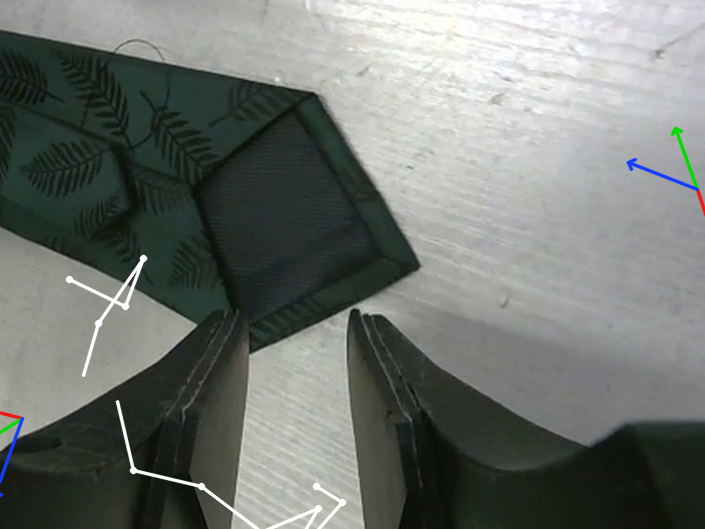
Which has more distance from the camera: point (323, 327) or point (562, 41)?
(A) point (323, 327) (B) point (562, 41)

(A)

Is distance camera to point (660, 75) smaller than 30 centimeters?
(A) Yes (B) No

(A)

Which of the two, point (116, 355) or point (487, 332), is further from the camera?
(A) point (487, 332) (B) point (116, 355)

(B)

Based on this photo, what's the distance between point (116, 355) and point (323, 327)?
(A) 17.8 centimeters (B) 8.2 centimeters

(B)

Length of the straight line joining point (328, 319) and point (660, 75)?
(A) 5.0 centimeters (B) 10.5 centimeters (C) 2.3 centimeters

(B)

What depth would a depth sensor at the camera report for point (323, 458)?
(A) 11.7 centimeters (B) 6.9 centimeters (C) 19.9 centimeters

(C)

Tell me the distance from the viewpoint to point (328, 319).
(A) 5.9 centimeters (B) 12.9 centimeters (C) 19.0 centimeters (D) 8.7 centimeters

(C)

